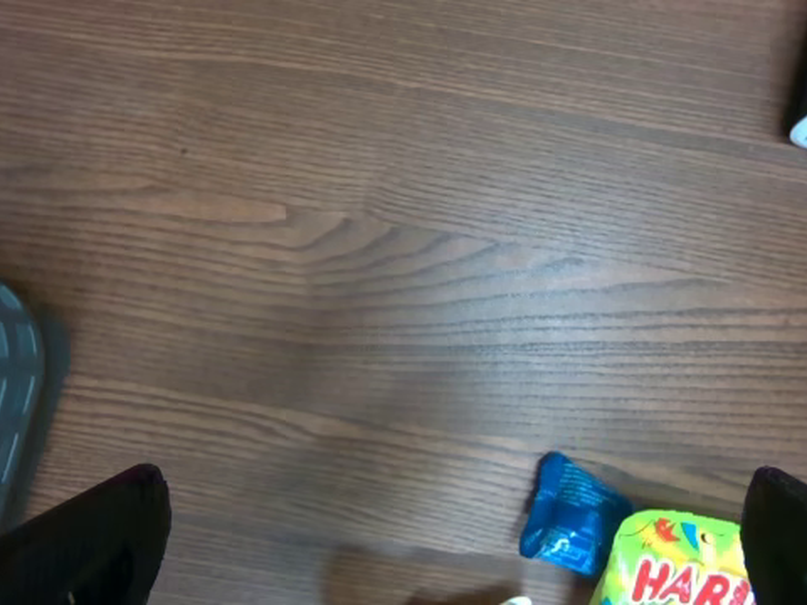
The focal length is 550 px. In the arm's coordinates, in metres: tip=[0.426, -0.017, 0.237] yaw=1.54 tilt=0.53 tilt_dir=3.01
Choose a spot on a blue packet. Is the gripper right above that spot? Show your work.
Blue packet: pixel (579, 511)
Going straight down, the gripper lands at: (422, 387)
Gap right in the picture ≈ 0.090 m
Gap up in the picture ≈ -0.068 m
Picture right, in the arm's axes = (cos(yaw), sin(yaw)) = (cos(1.54), sin(1.54)) = (0.031, 1.000)
Picture up, in the arm's axes = (-sin(yaw), cos(yaw)) = (-1.000, 0.031)
Move = gap right × picture right + gap up × picture up = 0.090 × (0.031, 1.000) + (-0.068) × (-1.000, 0.031) = (0.071, 0.088) m
Goal = tip + move = (0.426, -0.017) + (0.071, 0.088) = (0.497, 0.071) m
Distance to move = √(0.071² + 0.088²) = 0.113 m
Lined up (within 0.02 m)? 0.113 ≥ 0.02, so no
